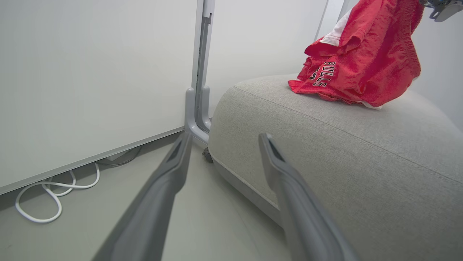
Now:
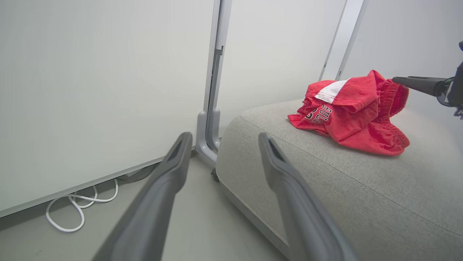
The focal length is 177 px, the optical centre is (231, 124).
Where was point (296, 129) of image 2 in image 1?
[297, 95]
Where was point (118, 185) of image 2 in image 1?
[99, 170]
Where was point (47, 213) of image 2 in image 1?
[17, 203]
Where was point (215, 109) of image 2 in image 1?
[204, 86]
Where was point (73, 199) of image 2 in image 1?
[47, 187]
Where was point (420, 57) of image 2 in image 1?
hidden
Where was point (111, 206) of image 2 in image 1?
[93, 192]
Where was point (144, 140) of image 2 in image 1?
[127, 118]
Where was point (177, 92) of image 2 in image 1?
[161, 64]
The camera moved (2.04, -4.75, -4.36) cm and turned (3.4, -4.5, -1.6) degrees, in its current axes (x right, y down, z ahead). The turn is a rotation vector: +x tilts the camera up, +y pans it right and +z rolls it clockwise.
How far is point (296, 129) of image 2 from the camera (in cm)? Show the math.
Match in image 1: (297, 95)
Lens distortion: small
Corrected for the turn = (297, 95) rotated by (-3.4, 4.5, 1.6) degrees = (313, 107)
Parallax in y = 107 - 129 = -22 px
Pixels from centre = 107 - 124 = -17 px
Depth = (focal length · move down - pixels from centre · move ahead) / parallax = (177 · (-4.75) - (-17) · (-4.36)) / (-22) = (-840.75 - 74.12) / (-22) = -914.87 / (-22) = 41.6 cm
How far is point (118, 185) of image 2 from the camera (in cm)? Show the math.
Match in image 1: (99, 170)
Lens distortion: small
Corrected for the turn = (99, 170) rotated by (-3.4, 4.5, 1.6) degrees = (116, 175)
Parallax in y = 175 - 185 = -10 px
Pixels from centre = 175 - 124 = 51 px
Depth = (focal length · move down - pixels from centre · move ahead) / parallax = (177 · (-4.75) - 51 · (-4.36)) / (-10) = (-840.75 - (-222.36)) / (-10) = -618.39 / (-10) = 61.8 cm
